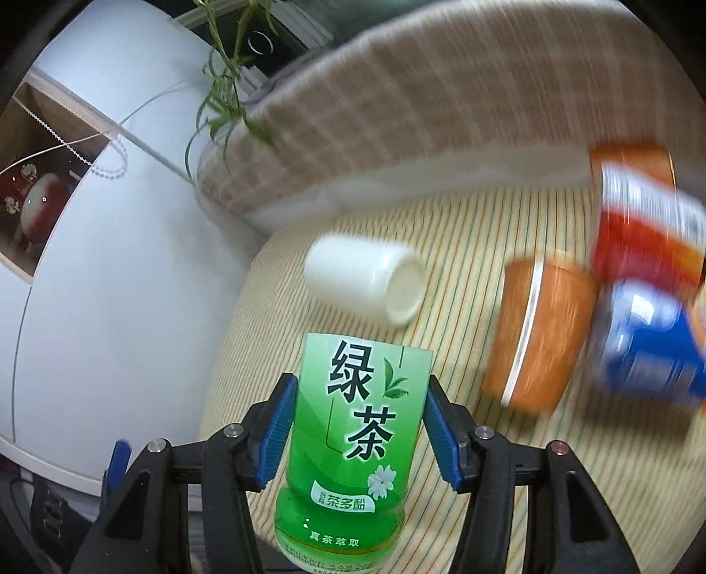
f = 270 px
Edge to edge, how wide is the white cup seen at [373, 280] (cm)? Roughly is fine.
6 cm
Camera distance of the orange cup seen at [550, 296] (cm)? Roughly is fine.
12 cm
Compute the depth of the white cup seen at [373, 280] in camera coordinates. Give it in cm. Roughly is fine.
20 cm
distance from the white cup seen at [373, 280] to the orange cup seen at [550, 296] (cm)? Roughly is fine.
12 cm
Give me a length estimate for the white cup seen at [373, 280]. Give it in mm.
114 mm
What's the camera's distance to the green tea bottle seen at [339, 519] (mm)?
84 mm
